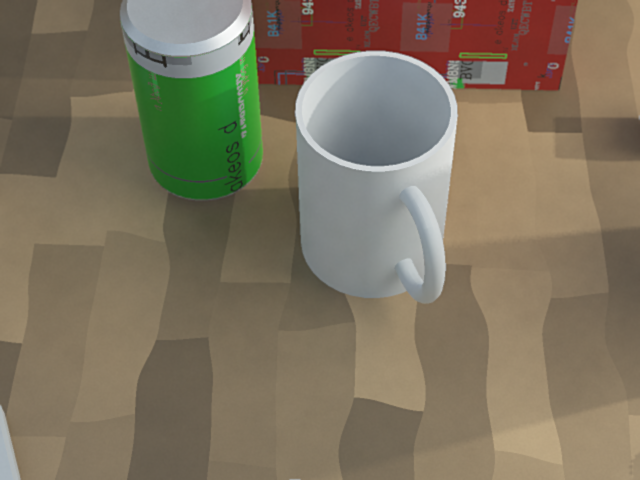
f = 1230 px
The straight-line distance between the mug at pixel x=375, y=202 and the can at pixel x=196, y=93 is 11.0 centimetres.
By my estimate, point x=309, y=240 is 64.7 centimetres from the camera.
In this image, the depth of the can at pixel x=196, y=93 is roughly 62.1 centimetres.
For point x=50, y=228 versus the mug at pixel x=375, y=202, closer to the camera is the mug at pixel x=375, y=202.
Point x=518, y=158 appears at a camera distance of 71.1 centimetres.
